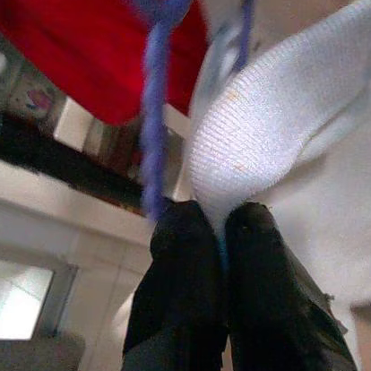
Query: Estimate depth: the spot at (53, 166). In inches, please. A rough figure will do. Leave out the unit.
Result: 9
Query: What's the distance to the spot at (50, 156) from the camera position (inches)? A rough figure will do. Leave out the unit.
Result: 9
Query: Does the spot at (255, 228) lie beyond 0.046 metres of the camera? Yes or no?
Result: yes
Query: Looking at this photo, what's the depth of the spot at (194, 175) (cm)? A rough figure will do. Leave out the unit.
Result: 7
